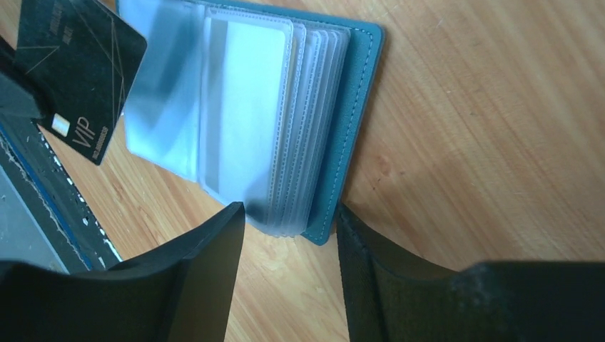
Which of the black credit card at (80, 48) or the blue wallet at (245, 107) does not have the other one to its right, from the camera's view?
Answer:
the blue wallet
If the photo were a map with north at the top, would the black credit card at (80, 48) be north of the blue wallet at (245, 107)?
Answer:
yes
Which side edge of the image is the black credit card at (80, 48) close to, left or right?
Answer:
left
